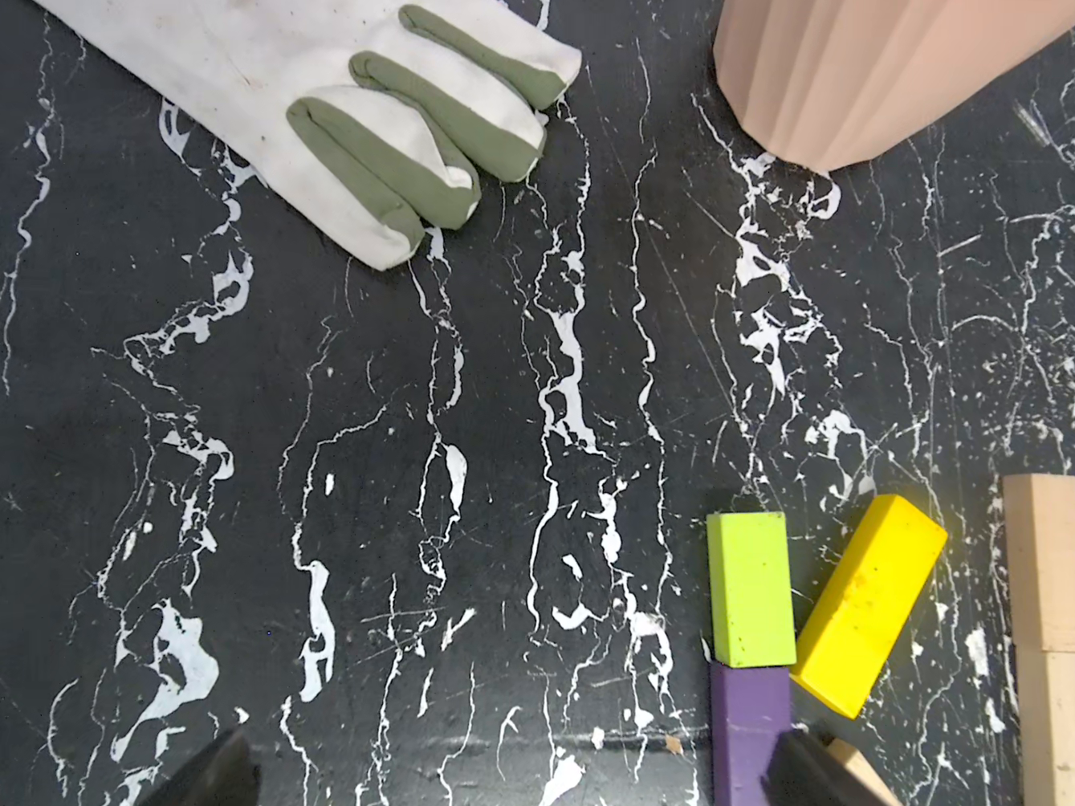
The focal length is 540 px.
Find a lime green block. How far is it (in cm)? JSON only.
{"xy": [749, 551], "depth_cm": 23.2}
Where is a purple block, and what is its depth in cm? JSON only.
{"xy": [749, 694], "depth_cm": 22.5}
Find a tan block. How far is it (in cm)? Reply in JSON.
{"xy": [1044, 520], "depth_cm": 24.9}
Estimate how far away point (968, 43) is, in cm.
18.5
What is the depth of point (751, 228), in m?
0.267
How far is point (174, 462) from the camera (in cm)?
22.7
